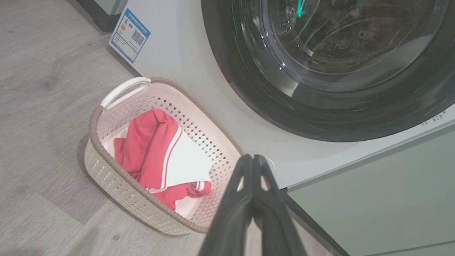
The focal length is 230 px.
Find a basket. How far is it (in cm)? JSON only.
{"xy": [153, 93], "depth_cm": 48.4}
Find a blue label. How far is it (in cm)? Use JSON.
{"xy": [131, 36], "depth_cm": 53.4}
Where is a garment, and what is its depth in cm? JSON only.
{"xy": [159, 156], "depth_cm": 44.8}
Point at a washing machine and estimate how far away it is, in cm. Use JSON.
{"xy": [335, 63], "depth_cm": 46.7}
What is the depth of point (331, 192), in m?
0.69
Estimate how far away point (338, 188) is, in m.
0.67
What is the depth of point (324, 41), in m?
0.45
